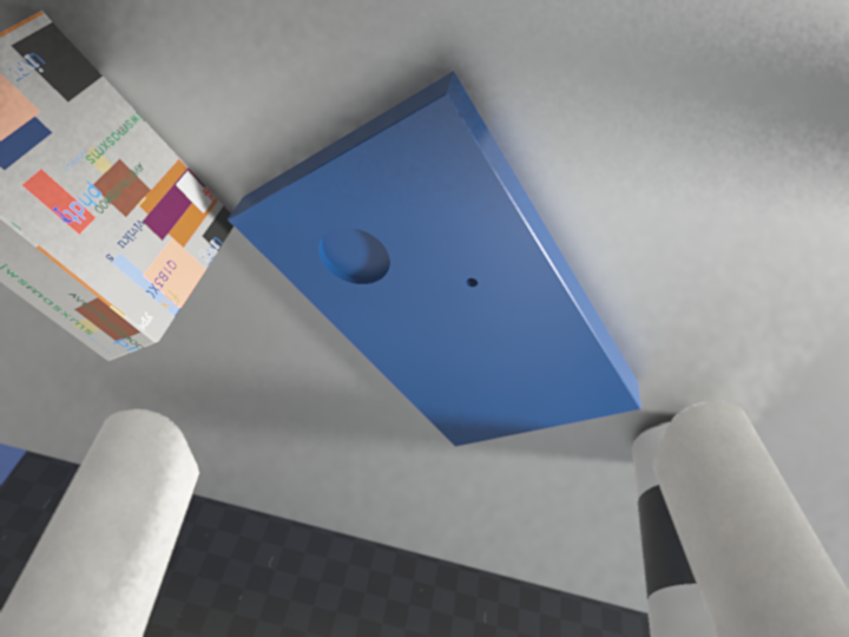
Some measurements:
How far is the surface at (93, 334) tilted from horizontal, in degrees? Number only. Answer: 0
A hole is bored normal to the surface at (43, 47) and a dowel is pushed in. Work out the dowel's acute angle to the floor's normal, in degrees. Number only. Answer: 90
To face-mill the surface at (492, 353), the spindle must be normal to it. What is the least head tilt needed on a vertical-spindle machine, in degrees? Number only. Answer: 0
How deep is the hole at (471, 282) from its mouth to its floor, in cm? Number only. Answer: 0.4
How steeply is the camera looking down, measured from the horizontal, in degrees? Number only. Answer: 43
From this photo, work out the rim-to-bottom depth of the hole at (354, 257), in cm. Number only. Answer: 0.5
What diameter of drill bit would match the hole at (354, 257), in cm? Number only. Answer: 3.1
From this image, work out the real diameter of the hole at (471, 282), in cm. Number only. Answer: 0.5
